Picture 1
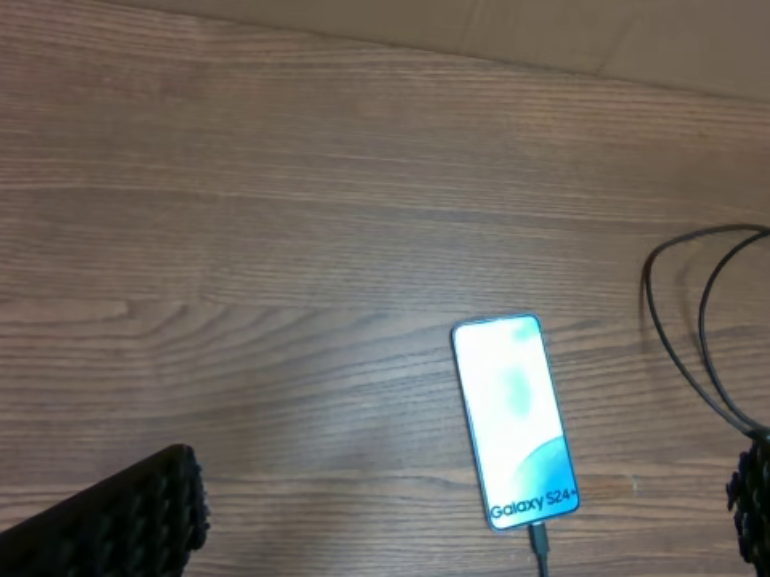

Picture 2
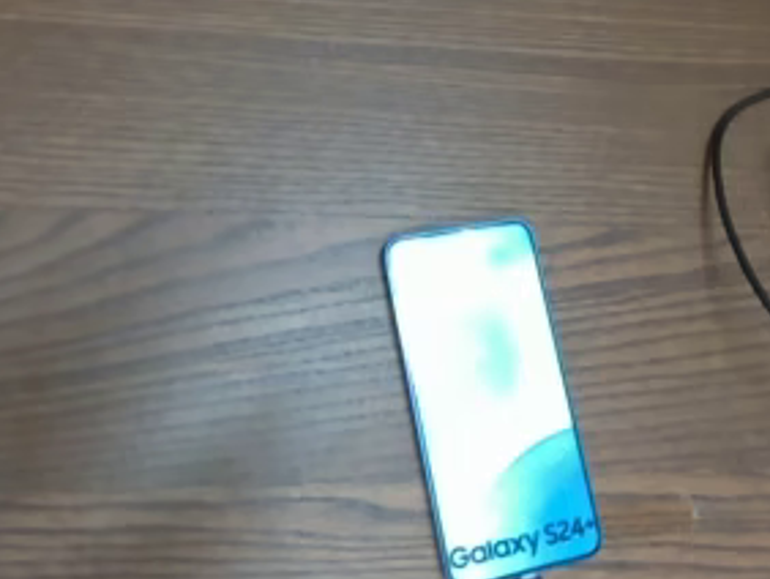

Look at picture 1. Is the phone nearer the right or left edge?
Right.

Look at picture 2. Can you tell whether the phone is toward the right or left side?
Right.

